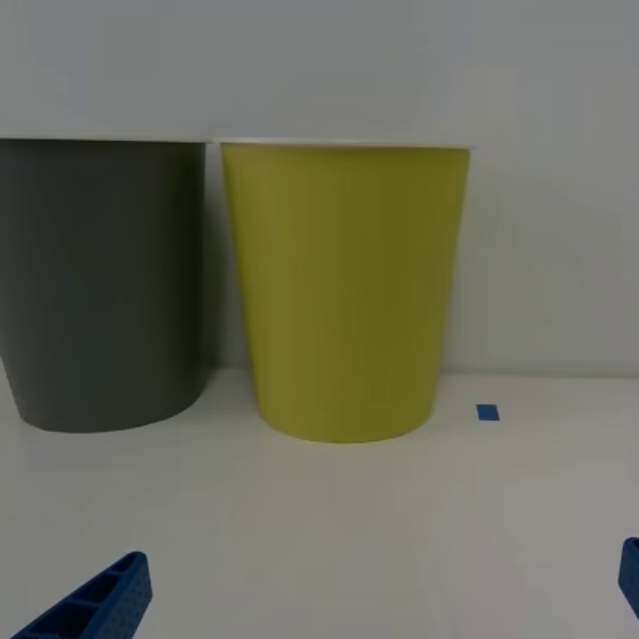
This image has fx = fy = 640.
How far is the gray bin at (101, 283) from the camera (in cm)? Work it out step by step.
Physical size ≈ 22.8 cm
Opposite edges: (110, 141), (110, 431)
Apparent size = 431 − 141 = 290 px
Depth = focal length × physical size / apparent size = 640 × 22.8 / 290 = 50.3 cm
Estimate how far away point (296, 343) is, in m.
0.484
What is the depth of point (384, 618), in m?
0.324
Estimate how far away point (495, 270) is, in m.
0.648
